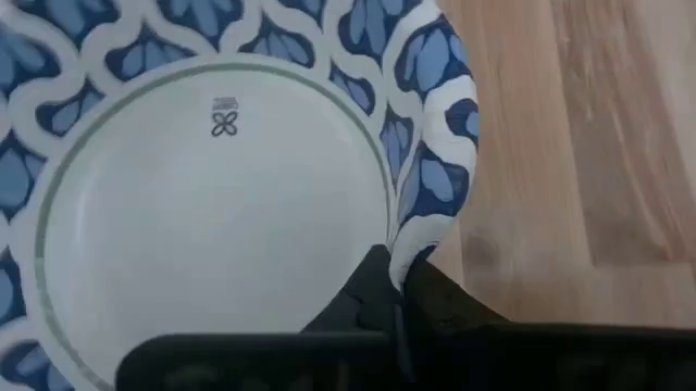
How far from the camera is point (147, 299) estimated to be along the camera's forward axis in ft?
0.423

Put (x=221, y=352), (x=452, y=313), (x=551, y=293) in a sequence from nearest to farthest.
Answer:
(x=221, y=352) → (x=452, y=313) → (x=551, y=293)

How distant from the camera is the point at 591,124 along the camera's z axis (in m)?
0.130

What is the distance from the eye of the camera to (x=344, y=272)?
0.125 m

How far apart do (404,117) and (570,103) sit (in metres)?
0.071

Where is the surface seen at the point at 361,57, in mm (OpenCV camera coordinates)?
(4, -50, 125)

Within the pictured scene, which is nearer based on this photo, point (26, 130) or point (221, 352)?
point (221, 352)

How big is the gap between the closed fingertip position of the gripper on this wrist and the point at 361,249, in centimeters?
1.8

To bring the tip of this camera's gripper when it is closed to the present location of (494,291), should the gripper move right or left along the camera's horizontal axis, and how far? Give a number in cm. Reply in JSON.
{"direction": "right", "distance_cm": 4.0}

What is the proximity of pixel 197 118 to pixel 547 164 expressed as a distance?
13.5 centimetres

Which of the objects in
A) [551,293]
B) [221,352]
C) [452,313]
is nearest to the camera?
[221,352]

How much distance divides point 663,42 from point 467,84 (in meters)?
0.105

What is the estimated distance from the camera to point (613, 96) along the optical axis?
13.1cm

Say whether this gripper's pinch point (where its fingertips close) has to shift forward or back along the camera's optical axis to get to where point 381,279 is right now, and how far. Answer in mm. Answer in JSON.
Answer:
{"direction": "back", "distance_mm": 29}

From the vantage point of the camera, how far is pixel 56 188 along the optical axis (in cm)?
13.8

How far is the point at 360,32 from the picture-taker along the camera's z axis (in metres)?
0.121

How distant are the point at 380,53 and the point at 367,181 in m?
0.044

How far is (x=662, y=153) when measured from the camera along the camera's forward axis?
12.6 centimetres

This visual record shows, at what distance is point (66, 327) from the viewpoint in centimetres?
12.9

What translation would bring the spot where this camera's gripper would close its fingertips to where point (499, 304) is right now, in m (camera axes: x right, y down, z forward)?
(0.042, 0.019, 0.013)

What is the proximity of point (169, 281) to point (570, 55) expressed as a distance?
17.4 cm

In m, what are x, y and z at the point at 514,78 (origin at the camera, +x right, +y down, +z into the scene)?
(0.064, -0.046, 0.135)

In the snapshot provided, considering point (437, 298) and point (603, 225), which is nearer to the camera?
point (437, 298)

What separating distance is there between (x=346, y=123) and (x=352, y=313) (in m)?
0.086

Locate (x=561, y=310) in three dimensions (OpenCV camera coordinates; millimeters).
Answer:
(73, 38, 120)

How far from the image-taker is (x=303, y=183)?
0.132m
